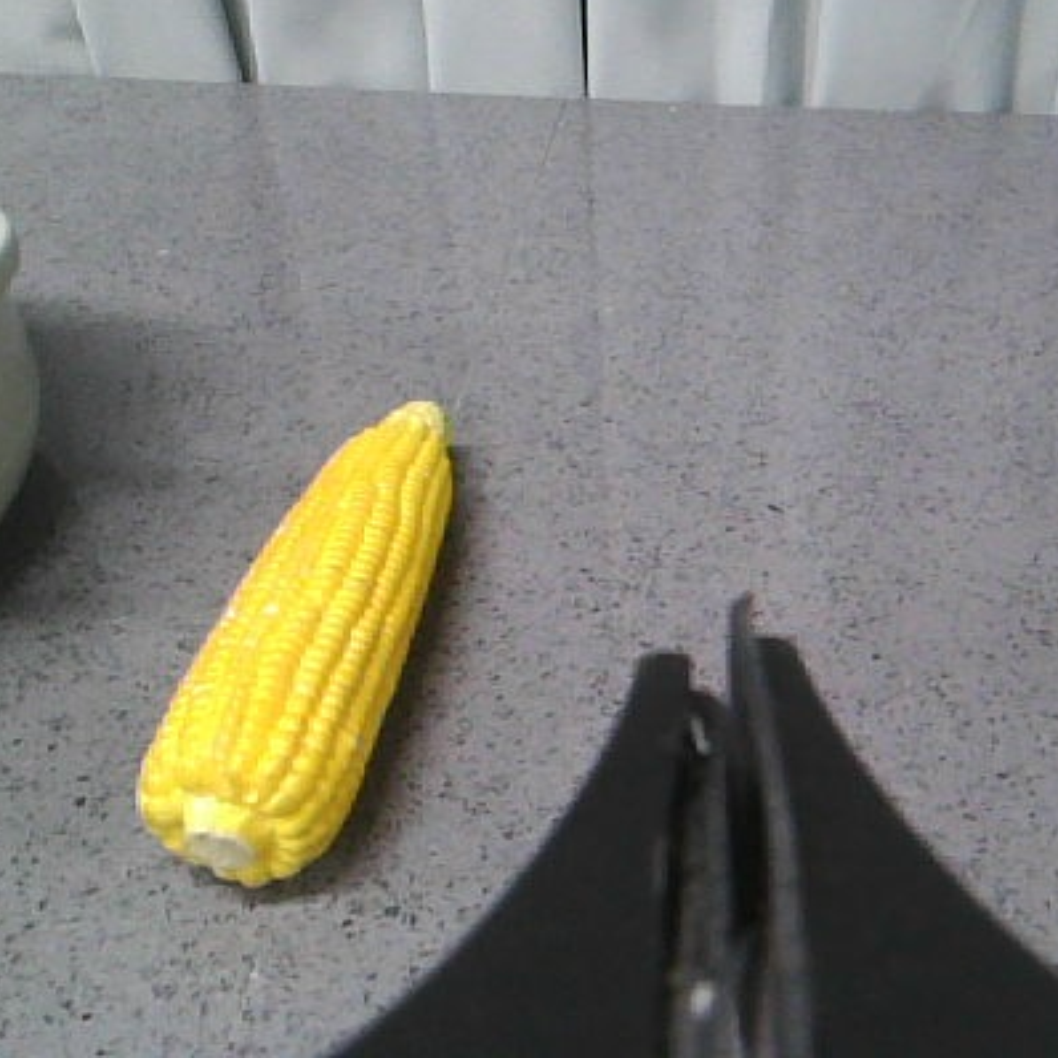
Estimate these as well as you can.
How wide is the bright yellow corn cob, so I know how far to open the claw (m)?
0.049 metres
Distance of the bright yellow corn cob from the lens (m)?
0.315 metres
